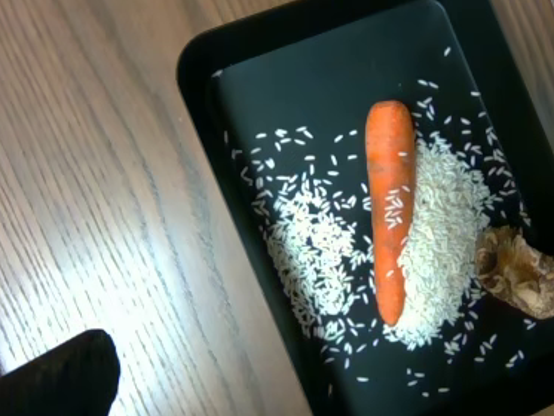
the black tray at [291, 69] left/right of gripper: Left
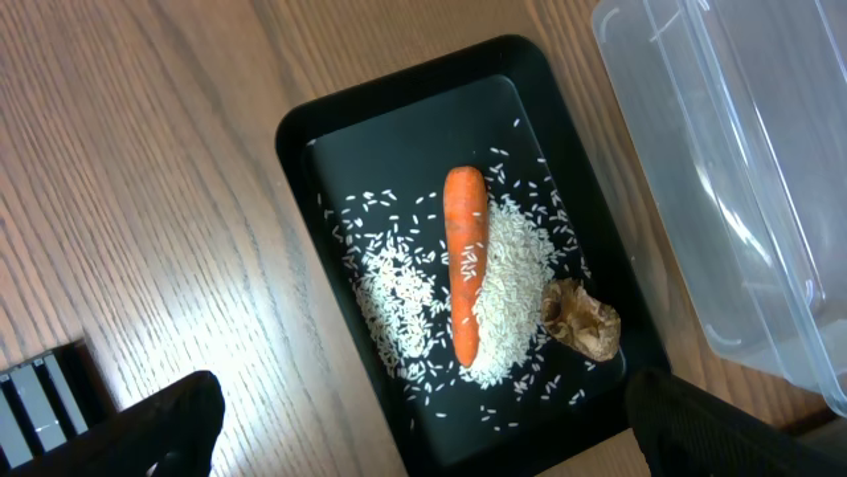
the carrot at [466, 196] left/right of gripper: Right
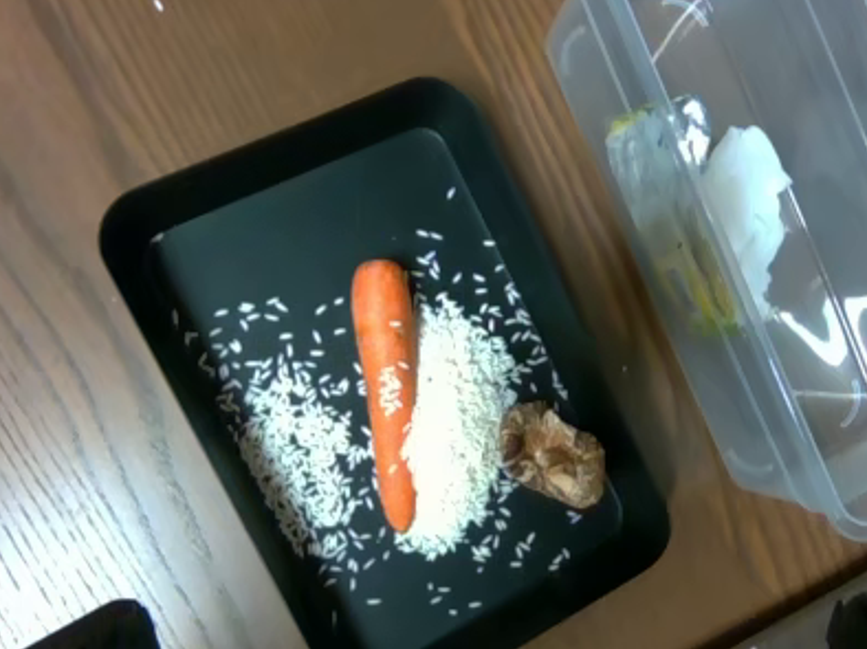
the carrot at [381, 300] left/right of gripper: Left
